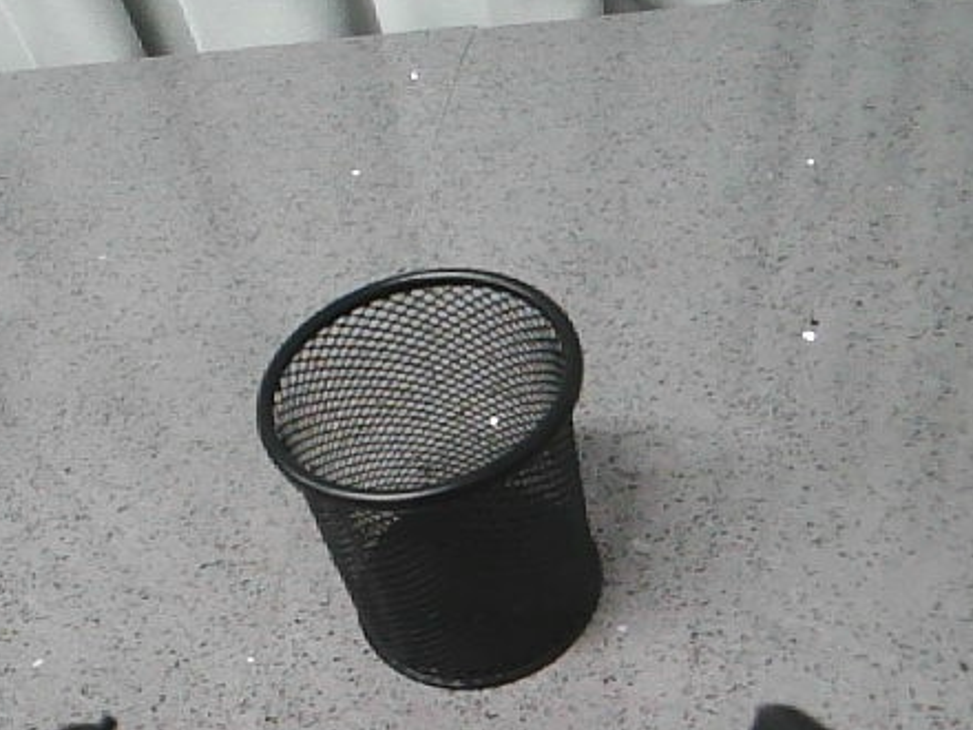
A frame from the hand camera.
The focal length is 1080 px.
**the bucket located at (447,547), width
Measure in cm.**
Around 7.7 centimetres, I'd say.

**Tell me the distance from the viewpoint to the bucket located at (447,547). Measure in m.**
The camera is 0.283 metres from the bucket located at (447,547).

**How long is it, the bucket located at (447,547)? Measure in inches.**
About 4.9 inches.

